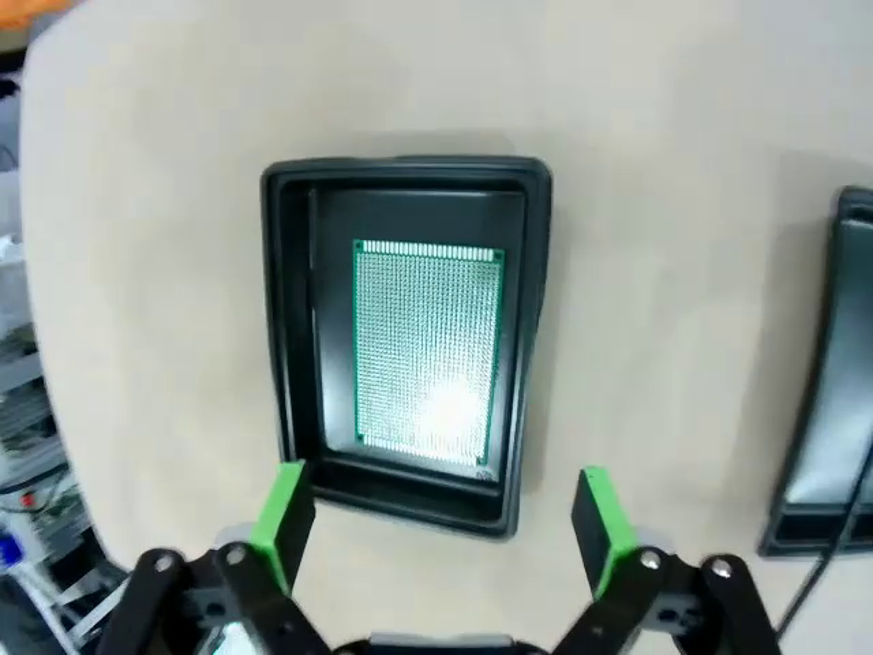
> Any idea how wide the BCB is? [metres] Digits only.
0.080
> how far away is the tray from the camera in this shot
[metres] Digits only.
0.250
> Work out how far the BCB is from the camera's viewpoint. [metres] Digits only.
0.256
